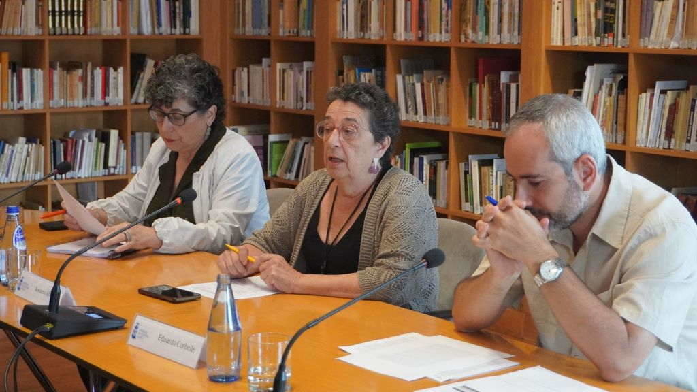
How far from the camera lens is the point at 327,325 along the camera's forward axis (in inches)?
155

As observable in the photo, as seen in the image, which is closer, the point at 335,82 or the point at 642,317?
the point at 642,317

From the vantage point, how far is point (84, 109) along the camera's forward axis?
380 inches

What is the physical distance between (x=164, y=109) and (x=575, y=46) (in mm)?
1827

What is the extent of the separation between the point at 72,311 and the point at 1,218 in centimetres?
256

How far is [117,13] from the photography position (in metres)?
9.73

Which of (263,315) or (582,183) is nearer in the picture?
(582,183)

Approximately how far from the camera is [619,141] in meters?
6.67

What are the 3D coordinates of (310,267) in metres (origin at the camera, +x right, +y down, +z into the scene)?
(-0.12, 0.22, 5.03)

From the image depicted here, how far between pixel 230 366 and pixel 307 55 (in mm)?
6790

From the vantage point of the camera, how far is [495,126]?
7.56m

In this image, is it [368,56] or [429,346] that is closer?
[429,346]

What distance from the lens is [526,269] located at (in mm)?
3790

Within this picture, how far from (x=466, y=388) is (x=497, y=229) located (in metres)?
0.49

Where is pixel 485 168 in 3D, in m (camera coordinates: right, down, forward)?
(0.65, -0.13, 7.66)

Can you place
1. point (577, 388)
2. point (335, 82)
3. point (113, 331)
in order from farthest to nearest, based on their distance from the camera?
point (335, 82)
point (113, 331)
point (577, 388)

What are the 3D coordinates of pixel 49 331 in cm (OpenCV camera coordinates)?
(-71, 32, 382)

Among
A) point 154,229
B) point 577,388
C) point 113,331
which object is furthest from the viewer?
point 154,229

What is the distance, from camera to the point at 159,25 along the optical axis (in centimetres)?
1009

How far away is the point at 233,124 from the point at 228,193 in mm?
4662

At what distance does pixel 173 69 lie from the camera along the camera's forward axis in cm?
602

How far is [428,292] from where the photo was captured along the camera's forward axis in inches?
186

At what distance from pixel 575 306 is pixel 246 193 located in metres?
2.76
